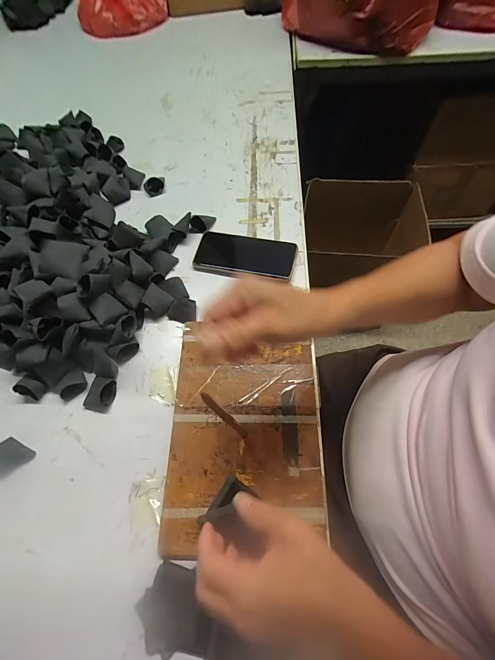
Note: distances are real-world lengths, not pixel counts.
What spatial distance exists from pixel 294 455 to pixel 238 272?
0.904 feet

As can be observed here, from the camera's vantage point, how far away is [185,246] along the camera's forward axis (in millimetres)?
506

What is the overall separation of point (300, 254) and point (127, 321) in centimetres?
28.9

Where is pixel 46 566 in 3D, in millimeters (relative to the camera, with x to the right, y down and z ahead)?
(-218, 256, 316)

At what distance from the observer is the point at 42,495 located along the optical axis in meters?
0.344

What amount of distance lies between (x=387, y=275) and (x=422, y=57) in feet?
2.587

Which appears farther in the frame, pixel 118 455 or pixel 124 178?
pixel 124 178

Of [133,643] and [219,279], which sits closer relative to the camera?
[133,643]

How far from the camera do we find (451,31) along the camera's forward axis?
2.306ft

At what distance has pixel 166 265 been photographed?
18.87 inches

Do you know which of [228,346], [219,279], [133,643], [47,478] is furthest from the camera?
[219,279]

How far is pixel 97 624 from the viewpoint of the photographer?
0.956 feet

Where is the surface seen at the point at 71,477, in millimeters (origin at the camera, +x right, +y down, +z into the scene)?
(-212, 177, 352)

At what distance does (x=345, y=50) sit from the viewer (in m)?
0.651

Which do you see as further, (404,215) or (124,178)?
(404,215)

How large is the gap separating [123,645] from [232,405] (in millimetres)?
249

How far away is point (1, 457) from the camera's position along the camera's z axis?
1.148 feet

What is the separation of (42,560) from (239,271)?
0.426m

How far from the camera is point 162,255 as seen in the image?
0.478 meters

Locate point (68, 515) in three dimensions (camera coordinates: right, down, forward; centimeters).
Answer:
(-20.6, 21.3, 33.6)

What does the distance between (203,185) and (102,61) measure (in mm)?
630

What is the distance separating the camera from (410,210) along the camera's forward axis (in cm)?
108.1

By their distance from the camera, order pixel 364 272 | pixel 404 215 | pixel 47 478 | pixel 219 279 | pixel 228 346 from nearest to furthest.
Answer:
1. pixel 228 346
2. pixel 47 478
3. pixel 219 279
4. pixel 364 272
5. pixel 404 215
